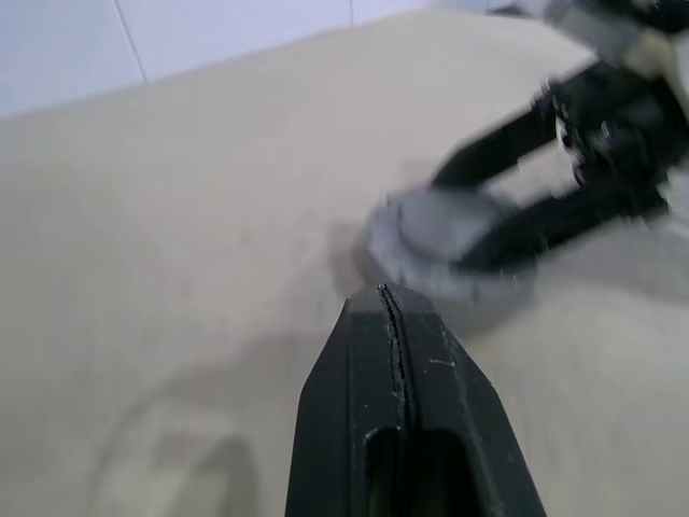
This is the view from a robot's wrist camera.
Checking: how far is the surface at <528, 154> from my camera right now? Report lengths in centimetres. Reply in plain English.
Measured from the camera, the surface at <528, 154> is 21.9 cm away.
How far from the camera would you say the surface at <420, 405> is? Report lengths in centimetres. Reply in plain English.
The surface at <420, 405> has a depth from the camera of 6.1 cm.
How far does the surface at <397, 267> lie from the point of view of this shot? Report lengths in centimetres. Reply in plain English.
The depth of the surface at <397, 267> is 19.9 cm.
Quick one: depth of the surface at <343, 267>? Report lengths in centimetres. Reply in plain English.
Looking through the camera, the surface at <343, 267> is about 23.1 cm away.
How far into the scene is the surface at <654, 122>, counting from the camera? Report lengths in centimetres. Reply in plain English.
In this image, the depth of the surface at <654, 122> is roughly 15.1 cm.
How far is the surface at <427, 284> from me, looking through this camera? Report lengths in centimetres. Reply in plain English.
From the viewpoint of this photo, the surface at <427, 284> is 18.9 cm away.
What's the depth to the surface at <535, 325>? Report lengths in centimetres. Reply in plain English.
The estimated depth of the surface at <535, 325> from the camera is 18.8 cm.
